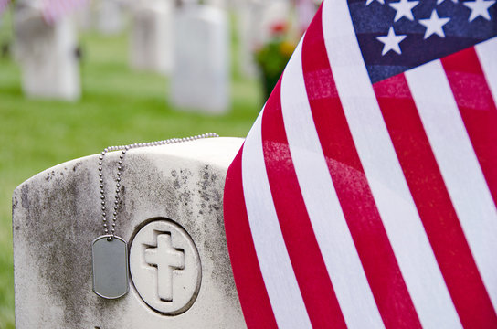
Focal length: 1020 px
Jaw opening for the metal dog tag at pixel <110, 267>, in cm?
2.7 cm

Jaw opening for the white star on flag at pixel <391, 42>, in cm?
1.9 cm

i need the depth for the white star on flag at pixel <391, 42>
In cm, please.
67.8 cm

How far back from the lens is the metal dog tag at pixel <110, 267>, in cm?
81.9 cm

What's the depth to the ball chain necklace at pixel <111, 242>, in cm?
81.7 cm

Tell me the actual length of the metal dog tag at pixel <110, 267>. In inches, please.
2.0 in

